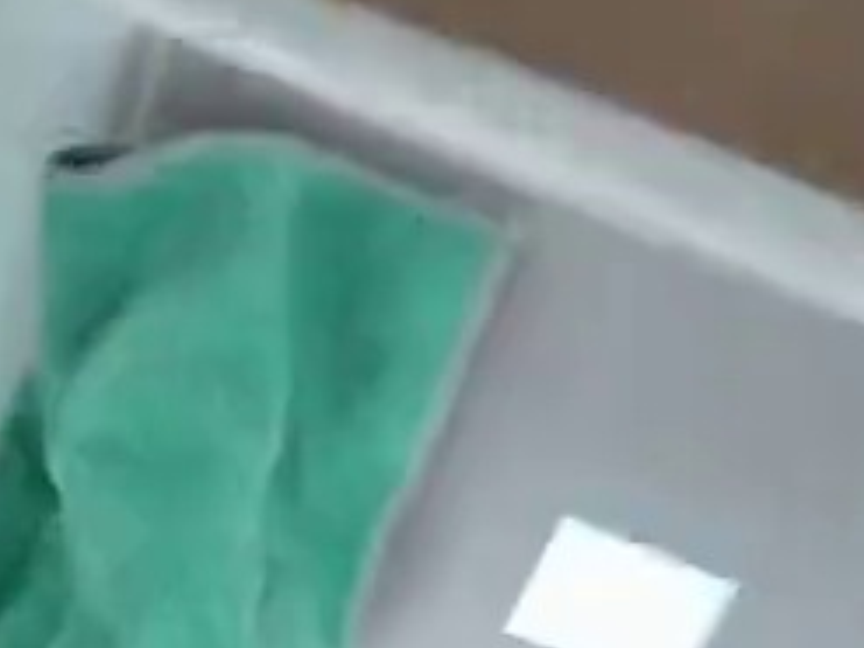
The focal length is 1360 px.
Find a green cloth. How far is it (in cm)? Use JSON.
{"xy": [267, 313], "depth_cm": 29.1}
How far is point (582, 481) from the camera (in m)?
0.323
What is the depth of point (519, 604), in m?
0.341
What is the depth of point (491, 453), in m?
0.324
